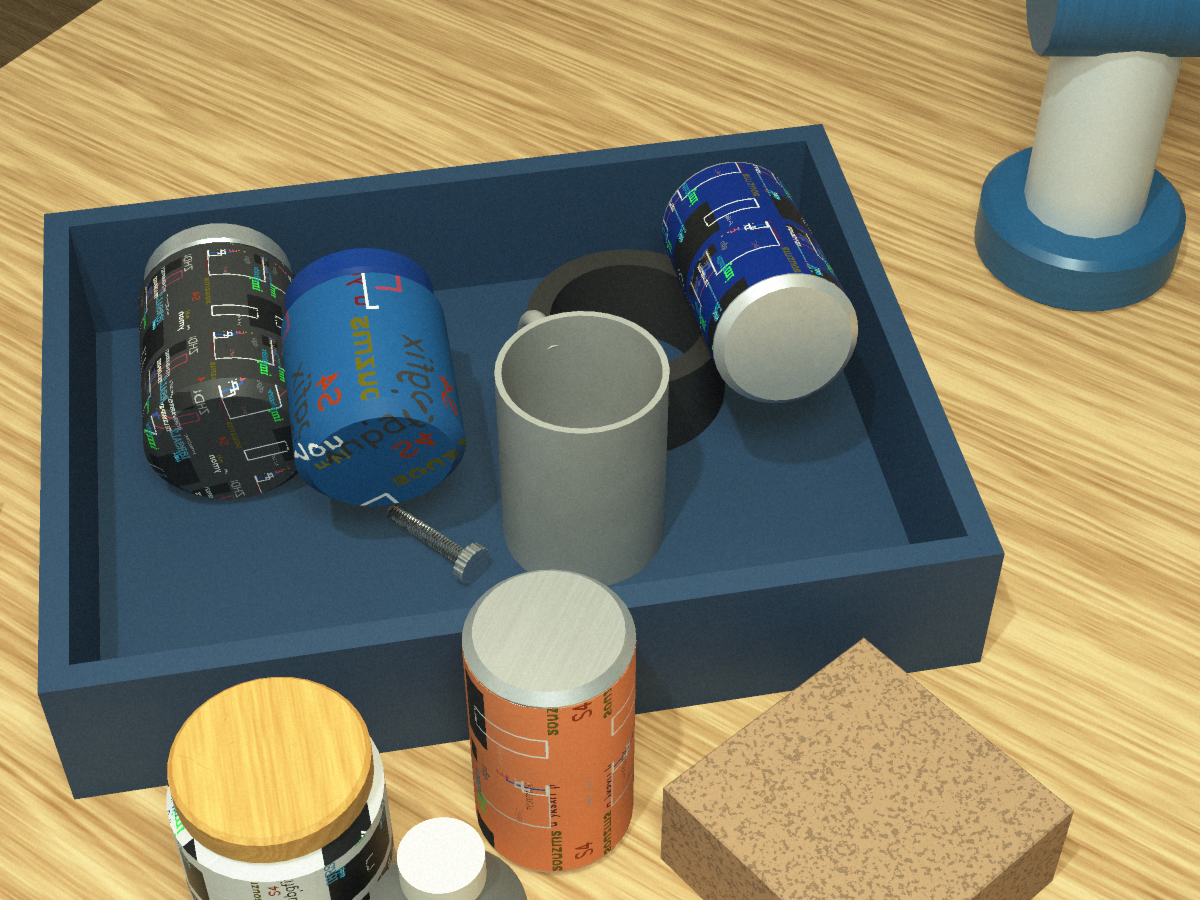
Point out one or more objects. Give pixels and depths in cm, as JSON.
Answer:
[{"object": "can", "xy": [758, 283], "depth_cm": 86.3}, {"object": "jar", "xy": [370, 379], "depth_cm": 85.3}]

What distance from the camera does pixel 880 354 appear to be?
3.093 feet

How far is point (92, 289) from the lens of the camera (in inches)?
39.99

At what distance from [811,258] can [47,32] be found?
6.117ft

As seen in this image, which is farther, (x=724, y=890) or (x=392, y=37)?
(x=392, y=37)

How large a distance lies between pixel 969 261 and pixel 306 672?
460 mm

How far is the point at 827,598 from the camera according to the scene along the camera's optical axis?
83.8 cm

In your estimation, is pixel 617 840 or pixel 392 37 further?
pixel 392 37

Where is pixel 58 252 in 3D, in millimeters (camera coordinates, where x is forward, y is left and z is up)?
(971, 264, 96)

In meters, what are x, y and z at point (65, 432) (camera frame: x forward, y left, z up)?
(0.887, 0.238, 0.008)

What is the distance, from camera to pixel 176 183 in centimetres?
112.6

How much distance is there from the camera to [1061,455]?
3.213ft

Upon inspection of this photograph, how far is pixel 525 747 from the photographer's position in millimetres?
751

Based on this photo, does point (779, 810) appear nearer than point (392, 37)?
Yes

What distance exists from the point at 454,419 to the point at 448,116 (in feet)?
1.158

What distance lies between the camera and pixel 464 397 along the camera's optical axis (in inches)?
39.52

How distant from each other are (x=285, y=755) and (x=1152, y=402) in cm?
51.2

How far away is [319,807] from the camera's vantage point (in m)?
0.685
